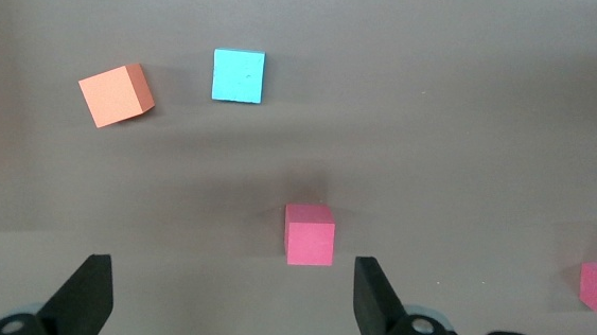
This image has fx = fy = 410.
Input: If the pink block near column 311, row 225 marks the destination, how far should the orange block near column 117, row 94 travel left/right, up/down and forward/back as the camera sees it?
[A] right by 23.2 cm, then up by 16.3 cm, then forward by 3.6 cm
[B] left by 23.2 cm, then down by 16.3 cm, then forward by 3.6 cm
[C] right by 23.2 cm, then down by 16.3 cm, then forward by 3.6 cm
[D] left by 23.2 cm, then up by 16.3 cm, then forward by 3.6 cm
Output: [C] right by 23.2 cm, then down by 16.3 cm, then forward by 3.6 cm
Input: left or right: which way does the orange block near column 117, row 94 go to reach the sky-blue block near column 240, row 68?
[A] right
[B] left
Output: [A] right
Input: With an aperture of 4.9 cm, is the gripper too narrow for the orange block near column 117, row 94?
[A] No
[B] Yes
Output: [B] Yes
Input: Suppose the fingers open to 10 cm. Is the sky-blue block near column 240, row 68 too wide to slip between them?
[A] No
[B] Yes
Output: [A] No
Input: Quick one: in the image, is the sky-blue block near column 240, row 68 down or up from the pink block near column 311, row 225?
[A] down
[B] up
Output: [B] up
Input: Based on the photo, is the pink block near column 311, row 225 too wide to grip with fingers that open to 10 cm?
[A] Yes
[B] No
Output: [B] No
